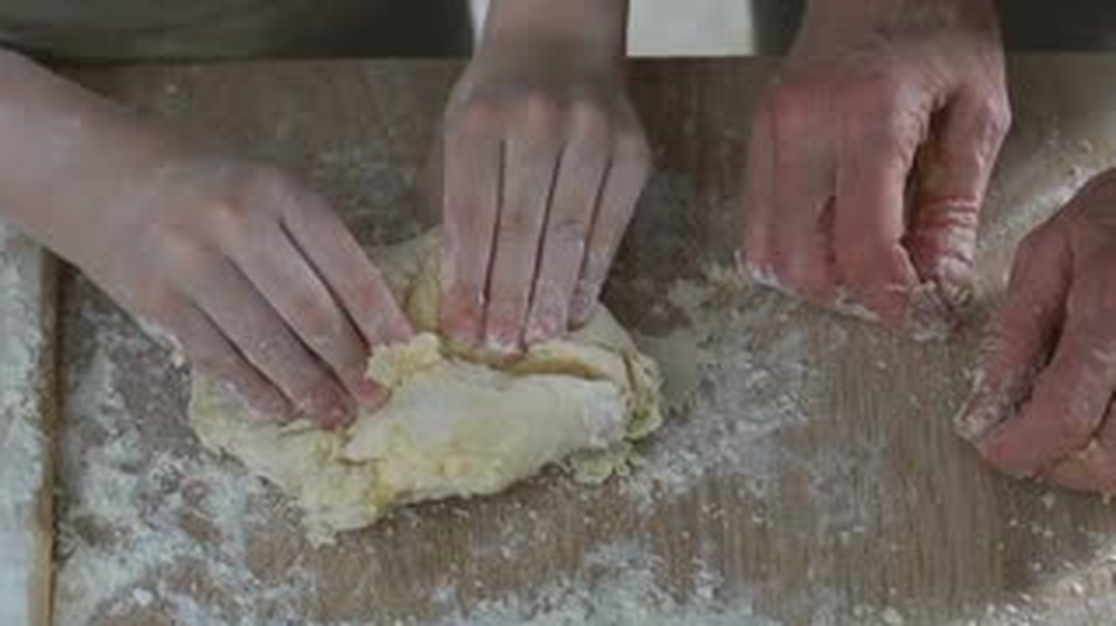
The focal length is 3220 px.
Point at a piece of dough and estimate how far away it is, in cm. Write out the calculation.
Location: (449, 414)
Opposite edges: (211, 449), (659, 379)
Span in the image = √((659 - 211)² + (449 - 379)²) = 453 px
Actual span ≈ 19.0 cm
Distance from the camera = focal length · actual span / span in the image = 3220 · 19.0 / 453 = 135.1 cm
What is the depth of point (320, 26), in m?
1.638
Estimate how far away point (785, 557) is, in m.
1.328
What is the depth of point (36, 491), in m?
1.346
